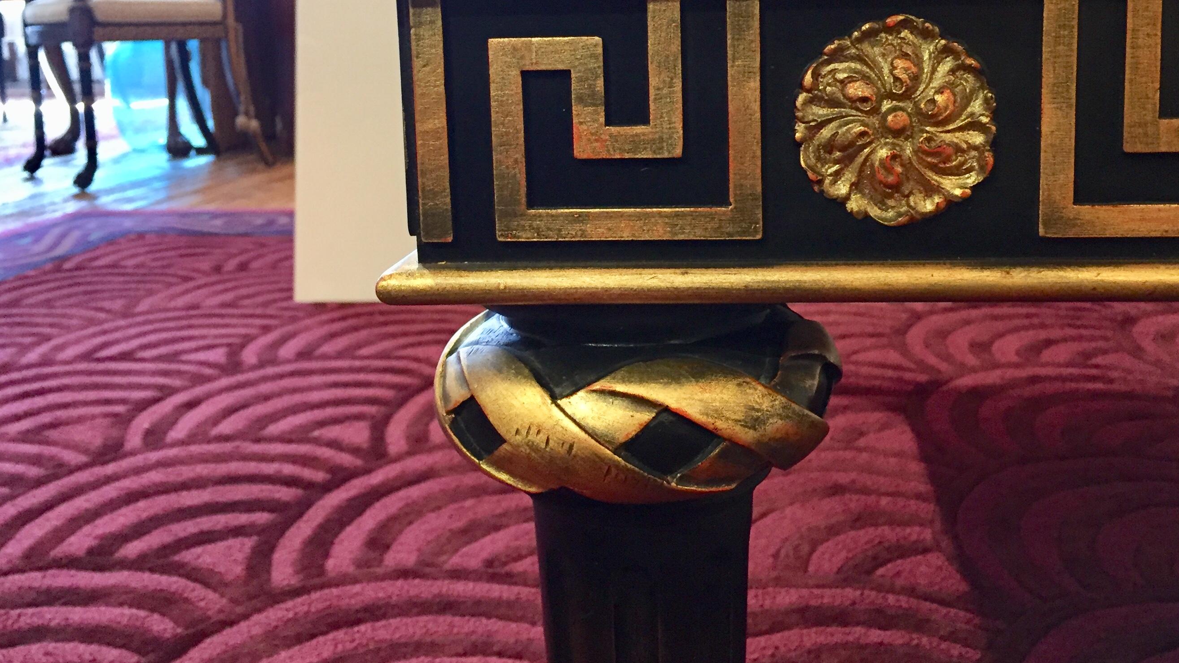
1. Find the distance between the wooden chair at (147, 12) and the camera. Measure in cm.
Approximately 408.5 centimeters.
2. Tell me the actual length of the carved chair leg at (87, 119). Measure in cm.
Approximately 38.3 centimeters.
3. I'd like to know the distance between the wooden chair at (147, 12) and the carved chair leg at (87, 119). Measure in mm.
Approximately 339 millimeters.
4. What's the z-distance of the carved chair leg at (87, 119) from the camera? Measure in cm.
Approximately 400.2 centimeters.
